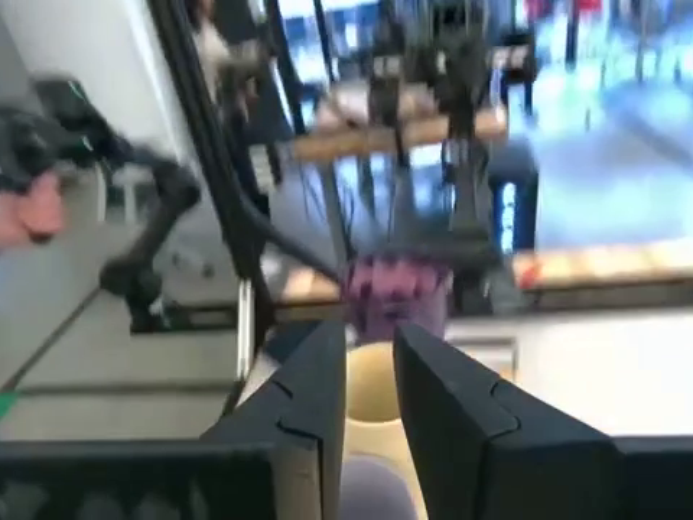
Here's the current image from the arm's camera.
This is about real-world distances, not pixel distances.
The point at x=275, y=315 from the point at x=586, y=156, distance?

3.11 m

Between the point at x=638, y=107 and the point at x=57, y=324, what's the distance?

4.47 m

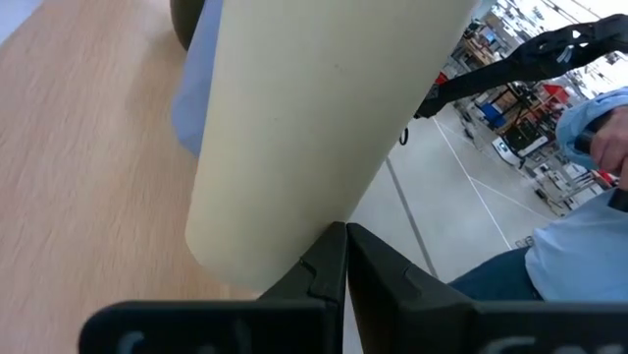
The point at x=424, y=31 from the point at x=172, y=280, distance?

0.14 m

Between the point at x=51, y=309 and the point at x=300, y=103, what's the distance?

0.12 m

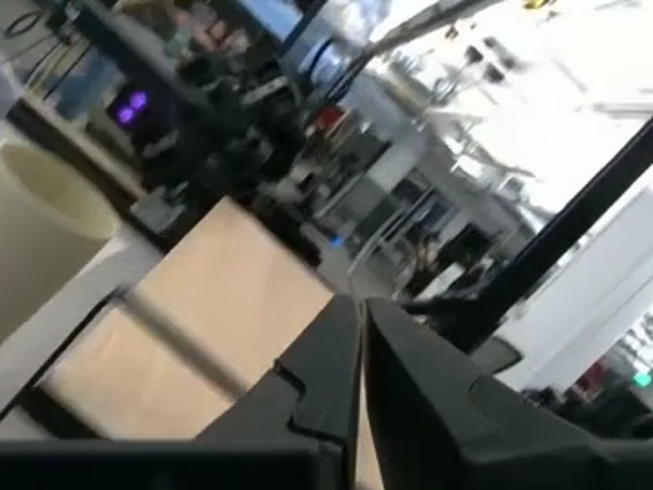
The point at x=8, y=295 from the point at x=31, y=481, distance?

0.32 m

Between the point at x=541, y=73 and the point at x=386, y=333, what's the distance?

4.91 m

